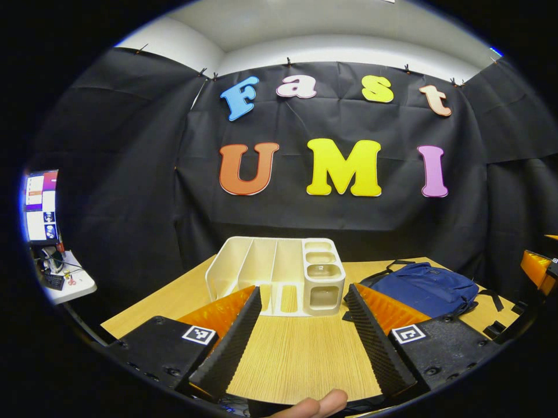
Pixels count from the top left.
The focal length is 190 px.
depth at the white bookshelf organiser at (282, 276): 58.7 cm
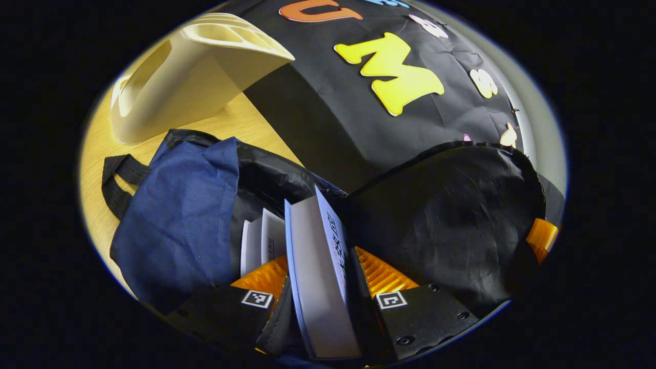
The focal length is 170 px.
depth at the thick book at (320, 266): 9.0 cm
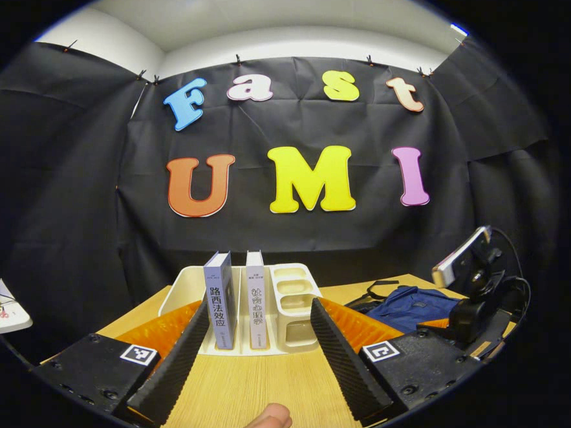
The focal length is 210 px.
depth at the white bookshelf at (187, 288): 47.3 cm
